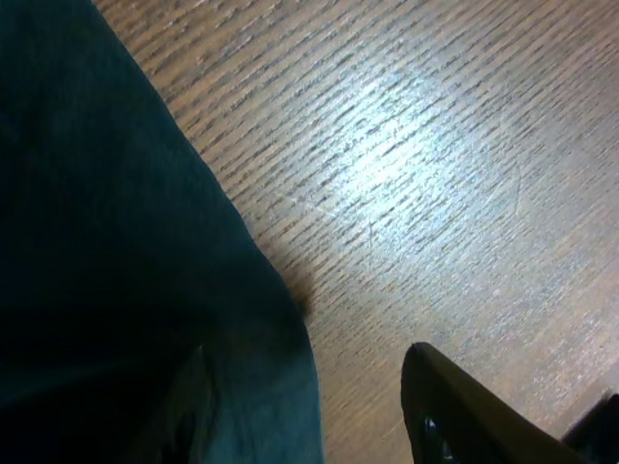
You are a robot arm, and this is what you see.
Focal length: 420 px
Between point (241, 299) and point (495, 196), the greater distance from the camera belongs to point (495, 196).
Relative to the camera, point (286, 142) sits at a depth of 0.086m.
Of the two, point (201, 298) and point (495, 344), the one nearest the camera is point (201, 298).
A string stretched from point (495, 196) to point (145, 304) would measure 0.097m.
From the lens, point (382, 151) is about 0.098m away.
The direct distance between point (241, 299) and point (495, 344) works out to 0.102m.
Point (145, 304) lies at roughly 0.084m from the camera.
